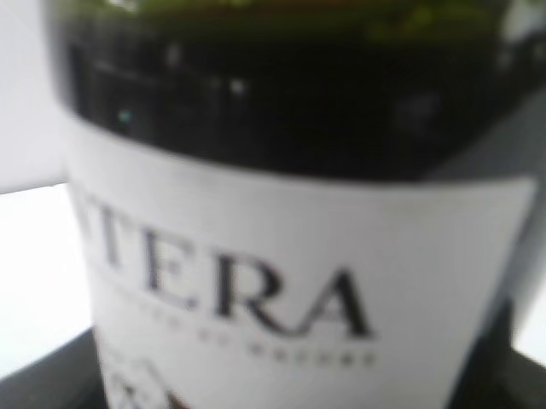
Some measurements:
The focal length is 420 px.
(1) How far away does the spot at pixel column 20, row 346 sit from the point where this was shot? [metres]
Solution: 0.177 metres.
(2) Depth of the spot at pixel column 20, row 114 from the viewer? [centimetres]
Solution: 27.5 centimetres.
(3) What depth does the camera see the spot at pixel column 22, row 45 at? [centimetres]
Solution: 25.7 centimetres.
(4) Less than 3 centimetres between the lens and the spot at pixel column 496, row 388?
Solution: No.
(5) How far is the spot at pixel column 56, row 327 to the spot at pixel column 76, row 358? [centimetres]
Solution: 13.1 centimetres.
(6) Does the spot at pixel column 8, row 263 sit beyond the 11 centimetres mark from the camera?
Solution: Yes.
